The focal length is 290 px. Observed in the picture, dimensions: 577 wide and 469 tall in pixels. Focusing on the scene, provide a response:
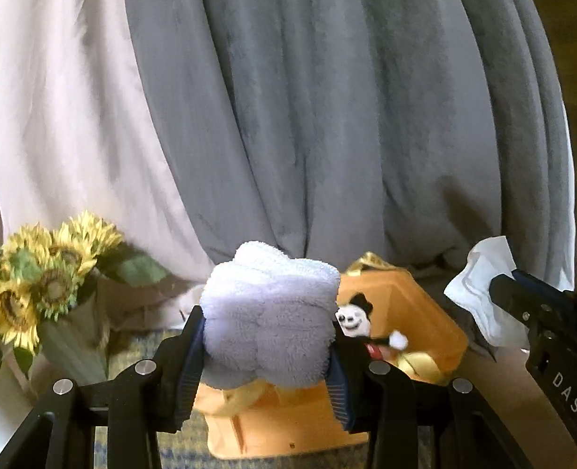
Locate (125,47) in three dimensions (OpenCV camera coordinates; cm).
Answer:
(-26.6, -32.2, 35.8)

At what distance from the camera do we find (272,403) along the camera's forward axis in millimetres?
225

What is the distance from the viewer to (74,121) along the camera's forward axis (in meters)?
0.343

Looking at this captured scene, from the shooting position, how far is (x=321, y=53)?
334 millimetres

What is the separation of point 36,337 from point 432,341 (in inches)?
17.82

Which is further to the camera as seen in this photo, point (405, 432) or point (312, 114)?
point (312, 114)

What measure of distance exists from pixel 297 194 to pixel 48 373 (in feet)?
1.836

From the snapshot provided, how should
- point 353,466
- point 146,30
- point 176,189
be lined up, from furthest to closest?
point 176,189 > point 146,30 > point 353,466

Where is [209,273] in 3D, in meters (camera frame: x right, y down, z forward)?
(-0.151, 0.074, 0.536)

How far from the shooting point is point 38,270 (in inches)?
9.51

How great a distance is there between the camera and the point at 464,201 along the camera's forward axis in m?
0.384

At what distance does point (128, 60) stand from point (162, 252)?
34.6 centimetres

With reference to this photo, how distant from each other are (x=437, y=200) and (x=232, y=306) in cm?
42.0

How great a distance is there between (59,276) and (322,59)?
0.430m

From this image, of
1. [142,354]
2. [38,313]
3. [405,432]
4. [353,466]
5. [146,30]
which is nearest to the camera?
[405,432]

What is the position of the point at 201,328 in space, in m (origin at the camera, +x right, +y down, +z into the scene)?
(-0.030, 0.033, 0.094)

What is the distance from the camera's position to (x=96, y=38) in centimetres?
31.3

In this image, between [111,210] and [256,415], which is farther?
[111,210]

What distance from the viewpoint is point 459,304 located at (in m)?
0.151

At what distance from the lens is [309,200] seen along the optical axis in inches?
17.50

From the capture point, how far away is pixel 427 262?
51.2cm

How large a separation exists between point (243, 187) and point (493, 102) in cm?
40.1
